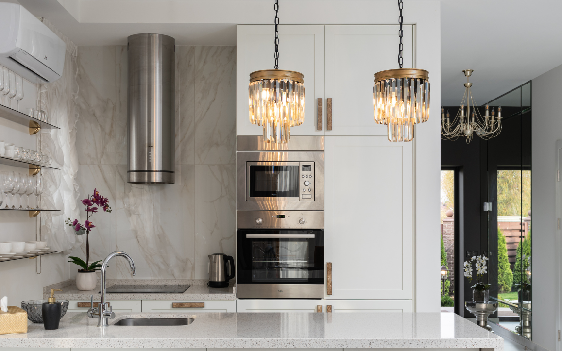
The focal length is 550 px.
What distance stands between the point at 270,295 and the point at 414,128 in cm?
146

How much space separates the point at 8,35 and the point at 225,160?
5.57 feet

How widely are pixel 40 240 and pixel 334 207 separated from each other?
1.97 meters

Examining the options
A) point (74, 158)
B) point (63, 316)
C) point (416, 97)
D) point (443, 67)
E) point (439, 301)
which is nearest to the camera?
point (416, 97)

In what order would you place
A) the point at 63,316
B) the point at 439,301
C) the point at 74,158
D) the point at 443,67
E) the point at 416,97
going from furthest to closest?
the point at 443,67, the point at 74,158, the point at 439,301, the point at 63,316, the point at 416,97

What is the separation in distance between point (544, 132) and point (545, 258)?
49.3 inches

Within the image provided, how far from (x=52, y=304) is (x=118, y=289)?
1.66 m

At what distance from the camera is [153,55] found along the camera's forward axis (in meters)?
4.14

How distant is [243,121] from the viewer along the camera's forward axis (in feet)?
12.6

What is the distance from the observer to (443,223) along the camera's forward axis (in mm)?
7799

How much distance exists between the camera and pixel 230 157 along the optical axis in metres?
4.36

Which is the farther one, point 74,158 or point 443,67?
point 443,67

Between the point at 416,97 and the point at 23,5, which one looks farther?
the point at 23,5

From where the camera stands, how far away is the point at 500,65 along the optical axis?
514 centimetres

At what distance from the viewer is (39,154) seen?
11.2ft

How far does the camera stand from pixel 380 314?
2.75 metres

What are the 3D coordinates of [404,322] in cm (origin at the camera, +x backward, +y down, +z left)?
(-251, 68, -57)

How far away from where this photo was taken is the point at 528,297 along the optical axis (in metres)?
5.66

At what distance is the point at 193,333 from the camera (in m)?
2.30

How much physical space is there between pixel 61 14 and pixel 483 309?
4.96 metres

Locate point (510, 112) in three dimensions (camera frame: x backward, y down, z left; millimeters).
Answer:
(-6136, -698, -2568)

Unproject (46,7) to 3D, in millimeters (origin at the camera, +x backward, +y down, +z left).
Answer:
(-3729, -1067, 1488)

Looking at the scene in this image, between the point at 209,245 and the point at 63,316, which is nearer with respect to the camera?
the point at 63,316
